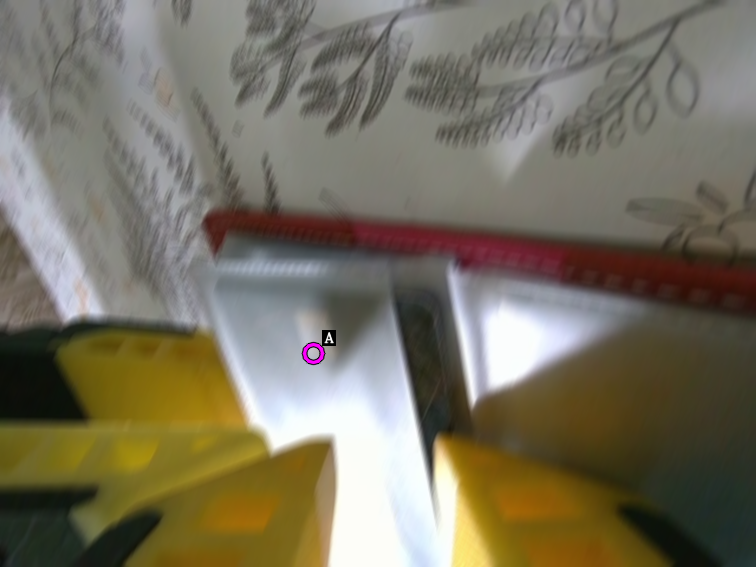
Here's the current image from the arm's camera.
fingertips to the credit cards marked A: 2.7 cm
